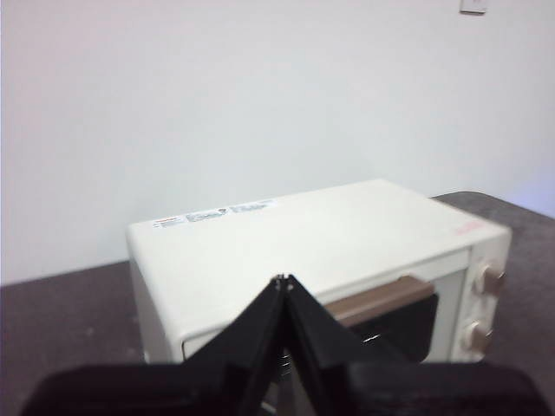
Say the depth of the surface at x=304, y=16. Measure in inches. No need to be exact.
30 inches
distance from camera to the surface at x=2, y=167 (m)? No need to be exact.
0.62 meters
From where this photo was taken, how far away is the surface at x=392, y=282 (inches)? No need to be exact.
13 inches
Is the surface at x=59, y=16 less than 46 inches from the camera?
yes
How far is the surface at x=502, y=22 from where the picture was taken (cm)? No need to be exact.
98 centimeters
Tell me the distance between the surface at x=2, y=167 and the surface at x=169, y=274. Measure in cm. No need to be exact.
47 centimeters
